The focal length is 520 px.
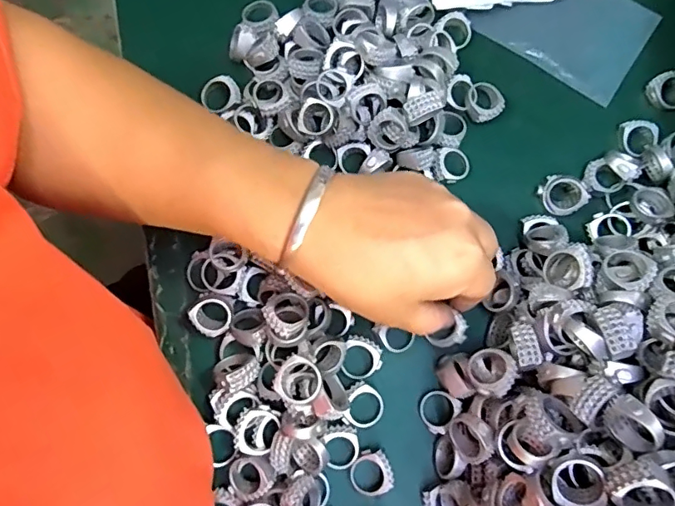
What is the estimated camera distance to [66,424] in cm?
17.5

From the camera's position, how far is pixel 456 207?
24.1cm

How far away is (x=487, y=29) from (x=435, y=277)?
0.667ft

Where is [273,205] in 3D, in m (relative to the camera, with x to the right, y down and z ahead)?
(-0.028, -0.021, 0.230)

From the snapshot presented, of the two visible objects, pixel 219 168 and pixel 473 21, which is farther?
pixel 473 21

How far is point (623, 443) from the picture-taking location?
9.11 inches

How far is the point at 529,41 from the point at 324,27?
0.14 metres

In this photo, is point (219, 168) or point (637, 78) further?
point (637, 78)

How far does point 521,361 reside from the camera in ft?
0.86

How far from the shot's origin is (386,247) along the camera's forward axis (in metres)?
0.23

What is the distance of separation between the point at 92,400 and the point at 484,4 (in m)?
0.33

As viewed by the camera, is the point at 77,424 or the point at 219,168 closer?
the point at 77,424

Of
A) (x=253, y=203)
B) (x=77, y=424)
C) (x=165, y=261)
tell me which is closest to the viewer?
(x=77, y=424)

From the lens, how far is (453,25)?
34.1cm

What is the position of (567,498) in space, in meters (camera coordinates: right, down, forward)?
(0.101, 0.108, 0.230)

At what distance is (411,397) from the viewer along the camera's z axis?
30.6 centimetres

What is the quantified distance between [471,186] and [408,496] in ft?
0.61

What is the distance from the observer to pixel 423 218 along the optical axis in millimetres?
236

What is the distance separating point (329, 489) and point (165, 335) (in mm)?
130

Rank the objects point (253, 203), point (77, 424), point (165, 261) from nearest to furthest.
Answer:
point (77, 424)
point (253, 203)
point (165, 261)

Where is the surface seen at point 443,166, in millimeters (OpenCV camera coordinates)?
(65, -53, 320)

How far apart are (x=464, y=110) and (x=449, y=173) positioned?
0.04 m

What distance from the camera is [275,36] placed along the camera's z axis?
32.8 centimetres
